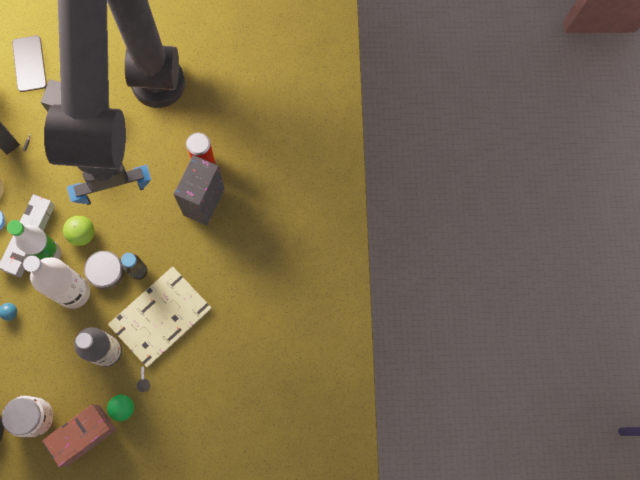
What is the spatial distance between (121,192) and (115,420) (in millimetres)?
527

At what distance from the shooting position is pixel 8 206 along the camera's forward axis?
184.5 centimetres

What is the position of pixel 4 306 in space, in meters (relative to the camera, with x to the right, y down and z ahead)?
(-0.699, 0.147, 1.750)

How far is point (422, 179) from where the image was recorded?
9.226 feet

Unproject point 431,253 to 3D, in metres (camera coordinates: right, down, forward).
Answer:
(0.388, 0.047, 2.747)

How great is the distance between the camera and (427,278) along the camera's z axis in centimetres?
272.4

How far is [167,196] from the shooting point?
6.120ft

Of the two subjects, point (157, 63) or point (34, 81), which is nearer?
point (157, 63)

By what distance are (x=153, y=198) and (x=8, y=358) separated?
0.482 metres

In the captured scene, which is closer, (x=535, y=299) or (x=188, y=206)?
(x=188, y=206)

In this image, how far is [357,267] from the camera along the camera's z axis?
1840 millimetres

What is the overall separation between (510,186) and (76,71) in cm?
190.2

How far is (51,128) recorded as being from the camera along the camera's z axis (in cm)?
125.6

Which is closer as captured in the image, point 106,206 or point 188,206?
point 188,206

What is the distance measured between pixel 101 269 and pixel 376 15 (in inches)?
65.02

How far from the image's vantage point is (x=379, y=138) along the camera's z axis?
9.332 feet

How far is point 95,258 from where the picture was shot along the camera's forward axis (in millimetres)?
1787

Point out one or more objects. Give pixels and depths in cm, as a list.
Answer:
- bottle [57, 281]: 159.7 cm
- box [79, 435]: 165.3 cm
